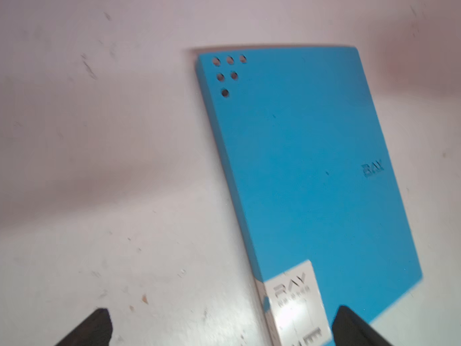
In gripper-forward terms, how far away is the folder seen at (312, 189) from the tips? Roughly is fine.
Approx. 16 cm.
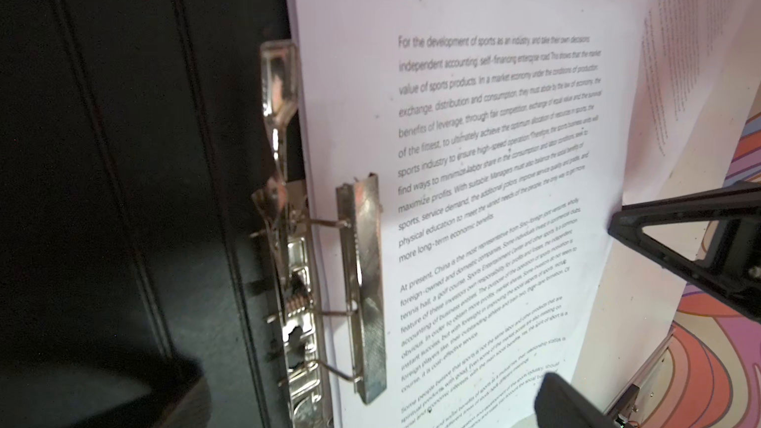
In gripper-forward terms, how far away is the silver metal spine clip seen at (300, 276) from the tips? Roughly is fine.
Approx. 2 cm.
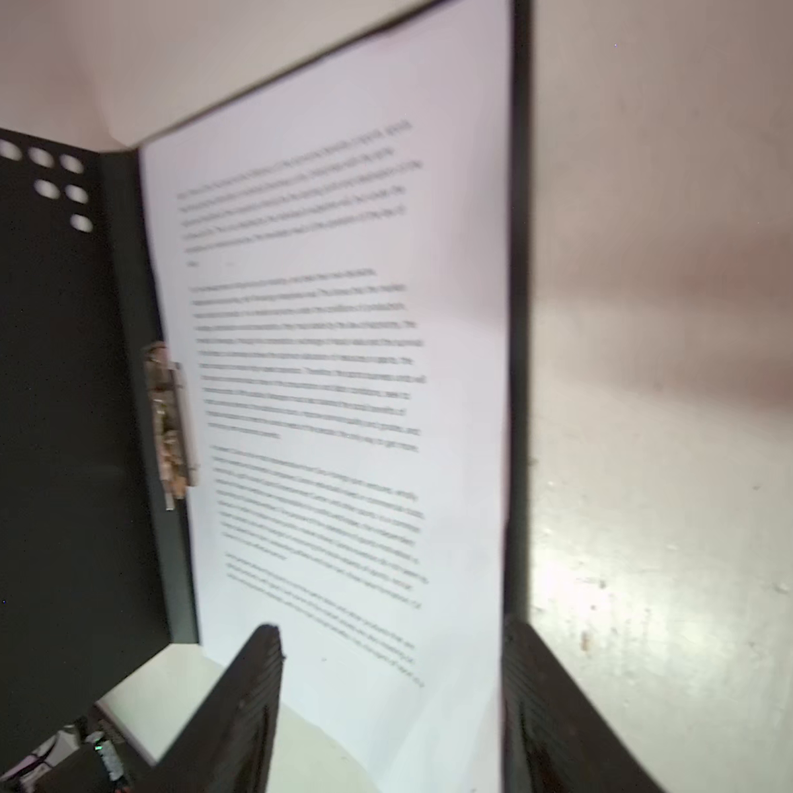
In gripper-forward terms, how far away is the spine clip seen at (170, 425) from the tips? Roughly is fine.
Approx. 18 cm.
